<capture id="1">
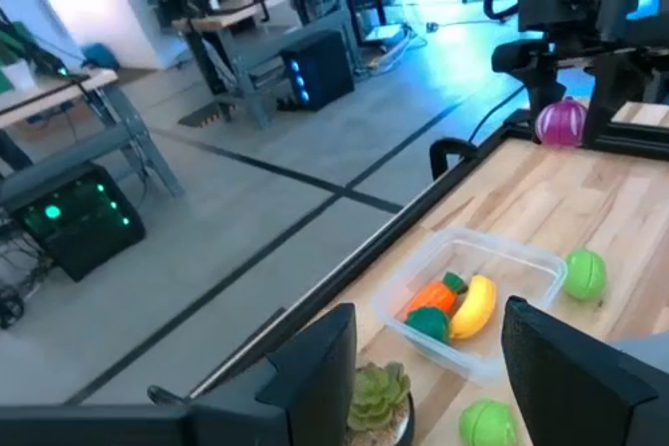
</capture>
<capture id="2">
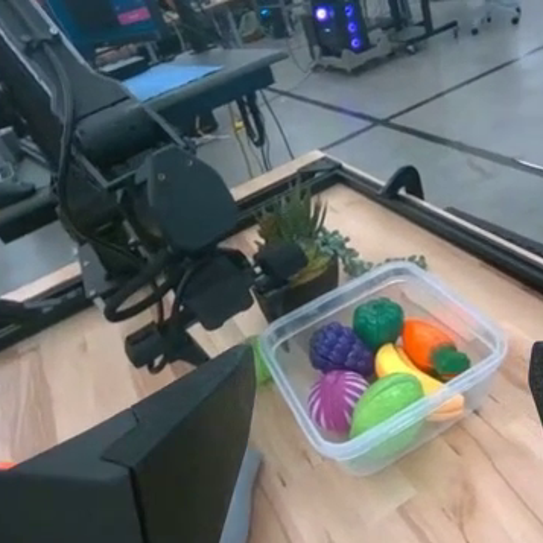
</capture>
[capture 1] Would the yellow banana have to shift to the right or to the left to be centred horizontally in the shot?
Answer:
left
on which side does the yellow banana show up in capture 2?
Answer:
right
